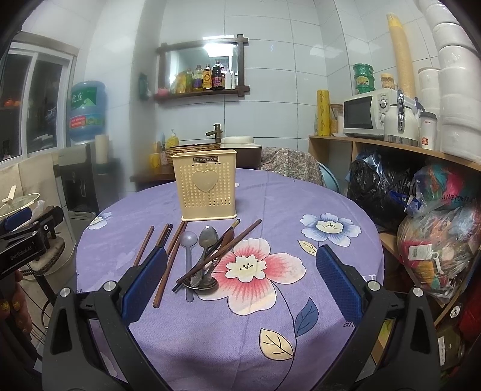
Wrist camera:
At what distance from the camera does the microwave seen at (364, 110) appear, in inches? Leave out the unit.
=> 30.6
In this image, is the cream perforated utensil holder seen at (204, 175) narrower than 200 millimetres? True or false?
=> True
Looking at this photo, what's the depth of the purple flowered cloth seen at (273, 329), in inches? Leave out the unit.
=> 6.4
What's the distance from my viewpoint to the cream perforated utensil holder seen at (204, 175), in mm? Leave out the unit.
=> 395
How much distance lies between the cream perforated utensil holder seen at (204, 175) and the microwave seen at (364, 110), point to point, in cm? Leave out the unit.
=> 95.3
